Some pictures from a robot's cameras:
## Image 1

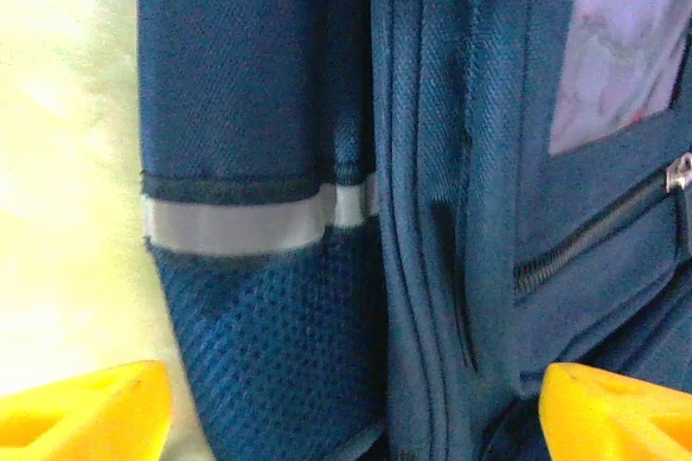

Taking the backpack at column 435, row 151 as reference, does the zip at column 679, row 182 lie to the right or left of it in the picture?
right

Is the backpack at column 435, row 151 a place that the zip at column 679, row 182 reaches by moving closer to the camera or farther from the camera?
closer

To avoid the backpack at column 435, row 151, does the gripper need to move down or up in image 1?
down

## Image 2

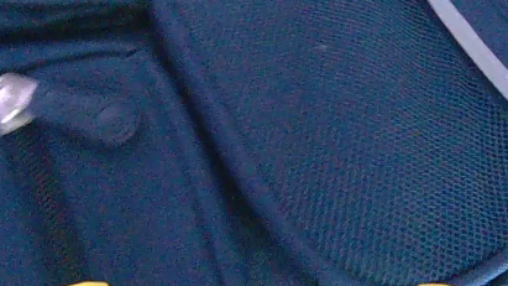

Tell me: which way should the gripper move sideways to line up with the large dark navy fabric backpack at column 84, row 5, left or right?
left

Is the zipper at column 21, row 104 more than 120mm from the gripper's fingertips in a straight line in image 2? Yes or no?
no

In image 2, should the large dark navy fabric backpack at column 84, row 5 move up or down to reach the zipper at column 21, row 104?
down

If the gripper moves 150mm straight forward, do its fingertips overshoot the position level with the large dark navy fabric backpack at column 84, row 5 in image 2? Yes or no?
yes

